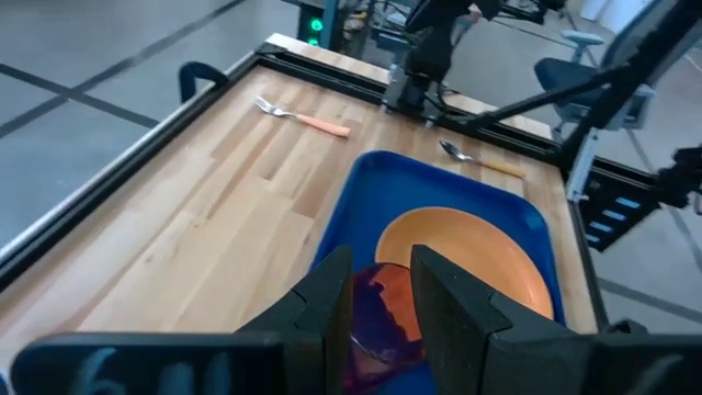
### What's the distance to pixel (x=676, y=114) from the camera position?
Maybe 334.6 centimeters.

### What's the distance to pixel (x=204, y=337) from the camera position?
Maybe 3.6 centimeters.

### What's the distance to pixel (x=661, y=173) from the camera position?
Maybe 80.1 centimeters.

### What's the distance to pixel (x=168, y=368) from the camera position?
Maybe 3.6 centimeters.

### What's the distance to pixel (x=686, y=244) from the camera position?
Maybe 218.1 centimeters.

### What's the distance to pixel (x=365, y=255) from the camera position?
Maybe 52.6 centimeters.

